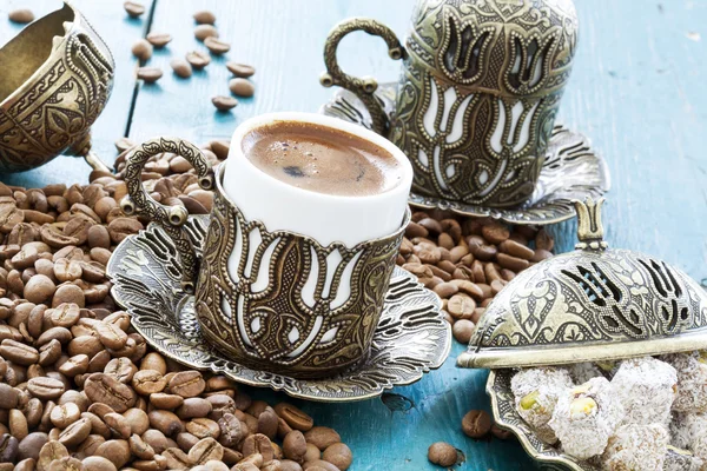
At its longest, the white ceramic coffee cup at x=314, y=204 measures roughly 2 inches.
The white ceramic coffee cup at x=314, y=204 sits 17 inches from the camera.
